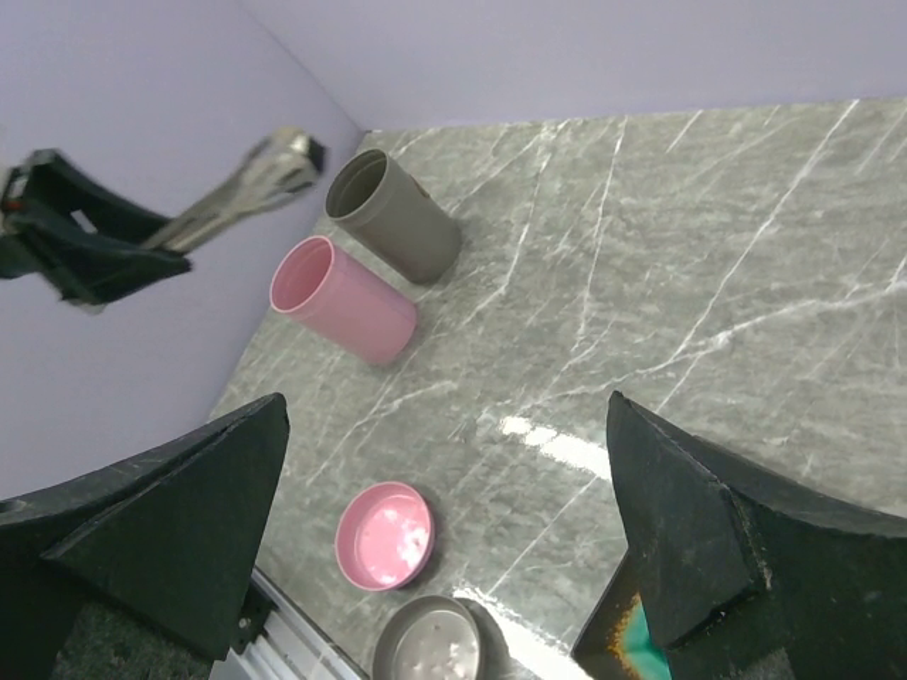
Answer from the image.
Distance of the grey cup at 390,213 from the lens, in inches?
Close to 26.4 inches.

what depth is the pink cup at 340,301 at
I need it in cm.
Roughly 64.1 centimeters from the viewpoint.

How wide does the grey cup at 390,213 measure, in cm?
10.2 centimeters or so.

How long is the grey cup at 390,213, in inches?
About 7.4 inches.

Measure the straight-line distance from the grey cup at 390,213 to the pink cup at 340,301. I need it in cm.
12.3 centimeters

